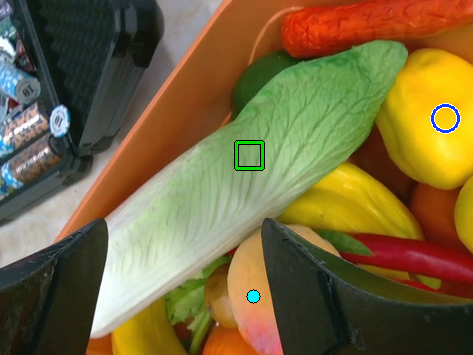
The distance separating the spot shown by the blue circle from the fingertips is 7 in.
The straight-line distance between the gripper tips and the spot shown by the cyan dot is 3 in.
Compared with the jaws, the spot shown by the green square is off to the right.
